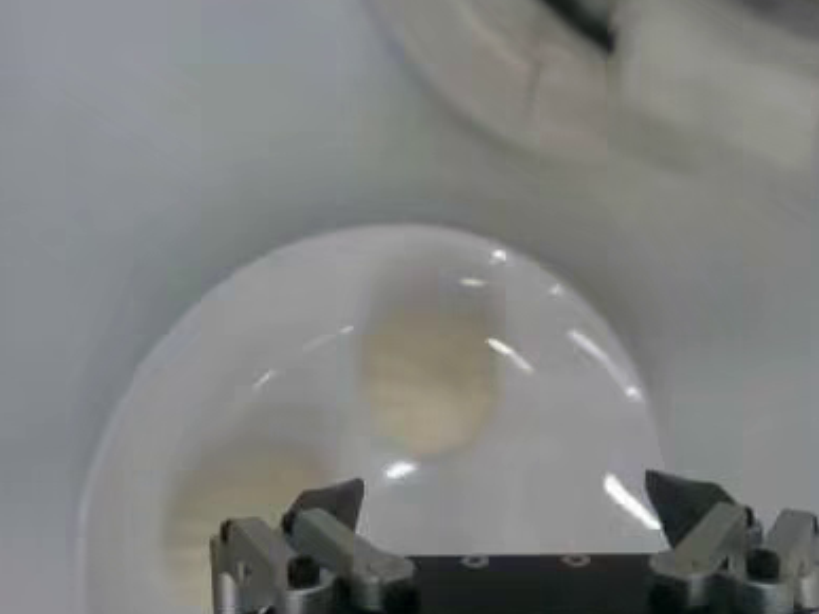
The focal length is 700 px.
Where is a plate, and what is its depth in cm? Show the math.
Pixel: (111, 479)
Endpoints: (79, 541), (618, 343)
Size in pixels = √((618 − 79)² + (541 − 343)²) = 574 px
Real size ≈ 29.1 cm
Depth = focal length × real size ÷ size in pixels = 700 × 29.1 ÷ 574 = 35.5 cm
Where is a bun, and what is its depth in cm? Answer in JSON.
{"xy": [430, 377], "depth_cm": 39.0}
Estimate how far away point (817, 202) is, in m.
0.484
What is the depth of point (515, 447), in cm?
40.7
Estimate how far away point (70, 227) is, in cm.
33.9
